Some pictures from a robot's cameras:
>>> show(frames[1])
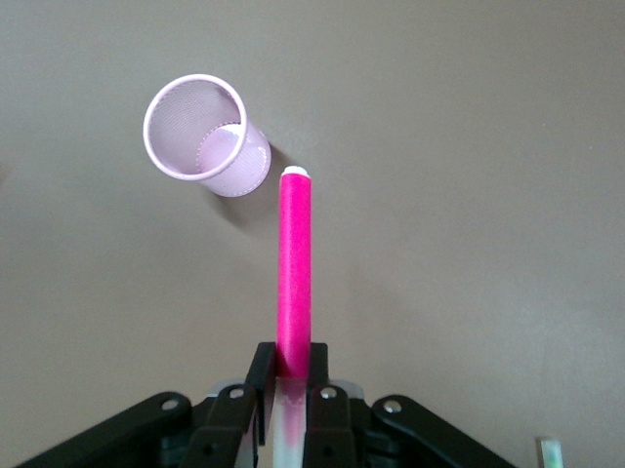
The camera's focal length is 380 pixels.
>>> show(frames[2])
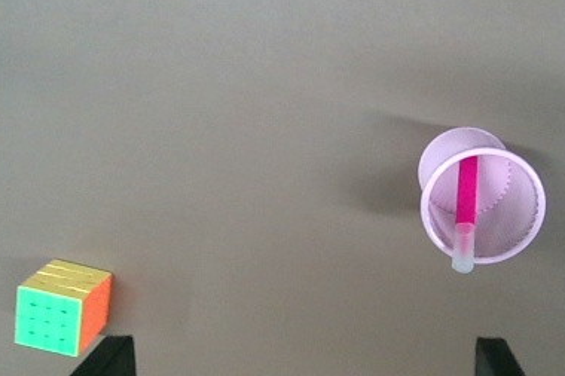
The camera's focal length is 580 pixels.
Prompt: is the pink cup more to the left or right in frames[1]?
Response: Left.

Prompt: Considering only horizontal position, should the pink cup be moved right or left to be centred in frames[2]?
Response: Left.

